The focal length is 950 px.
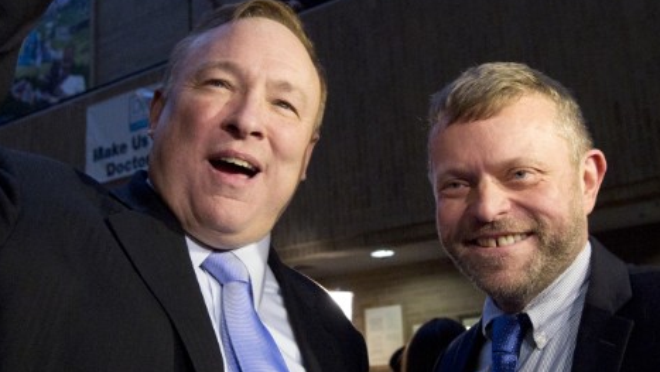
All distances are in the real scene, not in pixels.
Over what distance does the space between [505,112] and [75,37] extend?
11.5 meters

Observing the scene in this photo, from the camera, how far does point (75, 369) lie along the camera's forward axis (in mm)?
1136

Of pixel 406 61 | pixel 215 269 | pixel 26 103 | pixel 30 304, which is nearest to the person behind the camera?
pixel 30 304

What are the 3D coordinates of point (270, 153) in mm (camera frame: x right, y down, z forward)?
(-96, -52, 1520)

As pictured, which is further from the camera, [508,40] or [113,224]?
[508,40]

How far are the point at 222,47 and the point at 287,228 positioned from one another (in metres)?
6.61

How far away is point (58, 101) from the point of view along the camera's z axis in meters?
10.6

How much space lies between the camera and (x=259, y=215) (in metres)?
1.48

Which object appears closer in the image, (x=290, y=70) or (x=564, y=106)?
(x=290, y=70)

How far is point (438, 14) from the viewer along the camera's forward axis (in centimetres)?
726

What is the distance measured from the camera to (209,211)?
1439 mm

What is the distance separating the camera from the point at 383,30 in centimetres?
762

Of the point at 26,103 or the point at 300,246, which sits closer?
the point at 300,246

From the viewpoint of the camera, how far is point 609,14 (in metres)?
6.37

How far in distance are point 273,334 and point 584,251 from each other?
66cm

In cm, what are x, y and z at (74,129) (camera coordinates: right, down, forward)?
(-279, -61, 1016)

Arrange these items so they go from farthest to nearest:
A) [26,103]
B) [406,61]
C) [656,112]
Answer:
[26,103]
[406,61]
[656,112]

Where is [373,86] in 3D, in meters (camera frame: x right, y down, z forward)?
(0.34, -0.79, 7.60)

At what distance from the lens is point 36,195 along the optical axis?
1.23 m

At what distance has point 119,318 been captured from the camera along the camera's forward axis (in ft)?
3.91

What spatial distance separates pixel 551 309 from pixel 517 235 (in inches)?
6.1

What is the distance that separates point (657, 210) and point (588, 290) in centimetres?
551

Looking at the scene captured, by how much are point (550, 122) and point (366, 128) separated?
579 cm
